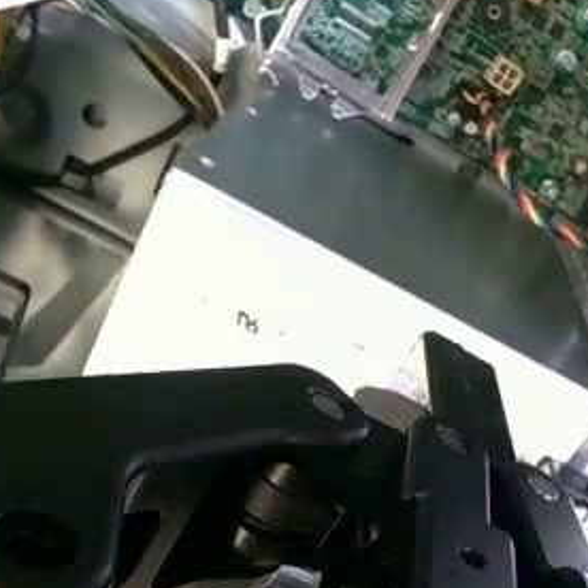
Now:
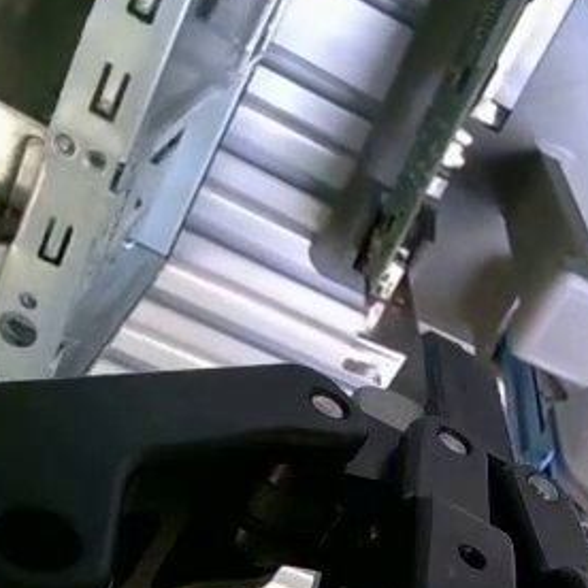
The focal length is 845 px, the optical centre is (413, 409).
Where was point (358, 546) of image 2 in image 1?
on the gripper
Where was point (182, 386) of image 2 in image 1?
on the gripper
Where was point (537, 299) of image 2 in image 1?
out of view
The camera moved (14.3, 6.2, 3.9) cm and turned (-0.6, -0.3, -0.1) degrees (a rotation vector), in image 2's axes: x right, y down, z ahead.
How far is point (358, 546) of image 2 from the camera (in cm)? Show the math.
Match in image 1: it moves with the camera, so can't triangulate
Depth by eye: about 10.7 cm
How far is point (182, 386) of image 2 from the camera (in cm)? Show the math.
Match in image 1: it moves with the camera, so can't triangulate
Depth by eye: about 9.9 cm
